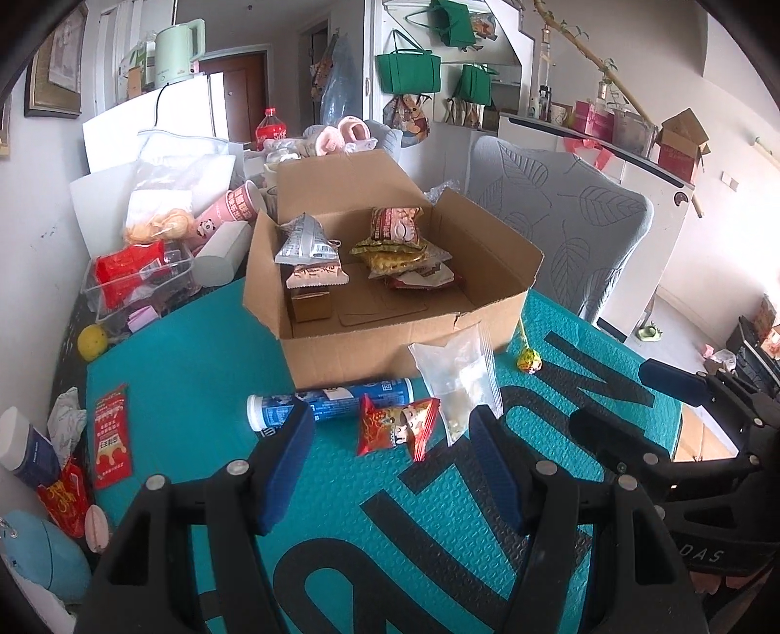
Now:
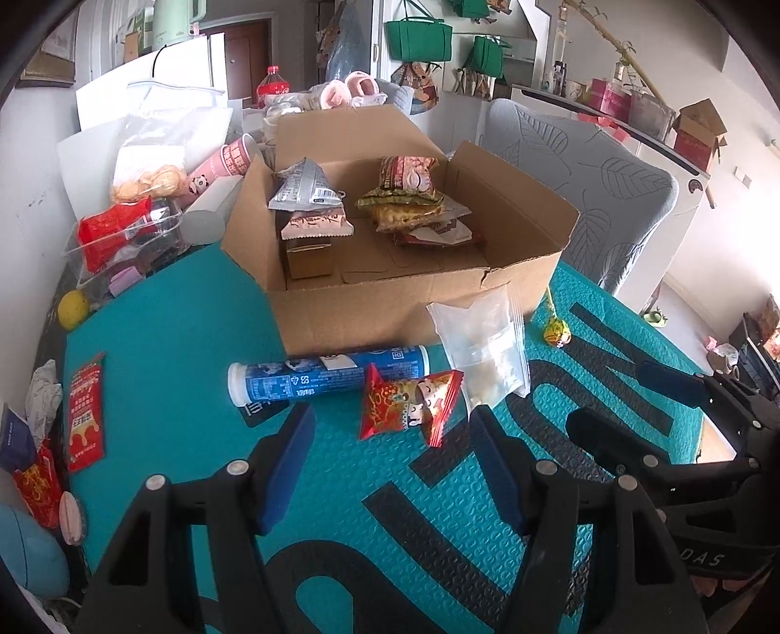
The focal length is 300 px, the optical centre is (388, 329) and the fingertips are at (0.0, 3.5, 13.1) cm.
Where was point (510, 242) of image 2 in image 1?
[487, 283]
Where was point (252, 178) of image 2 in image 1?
[259, 234]
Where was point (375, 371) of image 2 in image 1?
[368, 400]
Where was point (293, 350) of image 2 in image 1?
[300, 384]
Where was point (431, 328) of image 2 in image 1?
[413, 365]
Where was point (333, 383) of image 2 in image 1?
[334, 411]
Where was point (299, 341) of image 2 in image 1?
[305, 377]
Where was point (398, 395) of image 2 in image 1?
[386, 419]
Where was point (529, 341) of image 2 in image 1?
[504, 369]
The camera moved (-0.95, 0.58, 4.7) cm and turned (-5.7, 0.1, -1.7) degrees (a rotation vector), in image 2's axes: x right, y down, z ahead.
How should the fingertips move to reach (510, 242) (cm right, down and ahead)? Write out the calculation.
In image 1: (487, 283)
Lens distortion: too large to triangulate
Estimated depth ≈ 28.8 cm
Right of the camera ≈ 12.8 cm
Down from the camera ≈ -9.2 cm
Offset = (right, down, depth) - fingertips = (12.8, -9.2, 28.8) - (0.0, 3.5, 13.1) = (12.8, -12.7, 15.7) cm
Is that point where the fingertips would close? no
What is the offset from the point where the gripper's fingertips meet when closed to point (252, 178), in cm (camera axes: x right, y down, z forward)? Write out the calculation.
In image 1: (259, 234)
Lens distortion: too large to triangulate
Estimated depth ≈ 23.2 cm
Right of the camera ≈ -12.7 cm
Down from the camera ≈ -14.1 cm
Offset = (right, down, depth) - fingertips = (-12.7, -14.1, 23.2) - (0.0, 3.5, 13.1) = (-12.7, -17.6, 10.1) cm
Is that point where the fingertips would close? no
